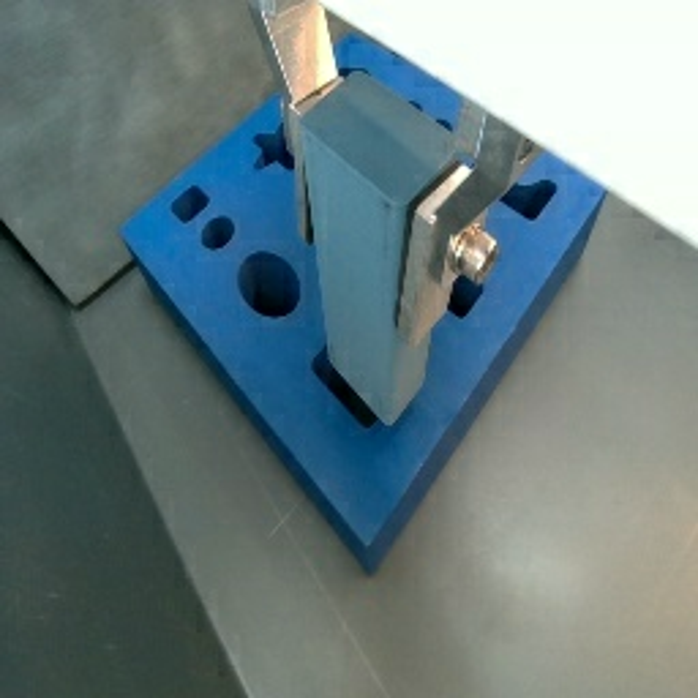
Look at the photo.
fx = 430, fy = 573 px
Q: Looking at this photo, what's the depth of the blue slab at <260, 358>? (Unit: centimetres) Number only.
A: 22.8
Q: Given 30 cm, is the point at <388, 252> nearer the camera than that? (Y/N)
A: Y
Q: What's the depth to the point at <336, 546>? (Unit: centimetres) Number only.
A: 23.1
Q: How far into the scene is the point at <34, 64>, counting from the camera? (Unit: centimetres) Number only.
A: 29.4
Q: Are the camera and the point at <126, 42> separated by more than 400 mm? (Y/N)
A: N
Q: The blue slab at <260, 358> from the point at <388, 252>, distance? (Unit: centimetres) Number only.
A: 11.9
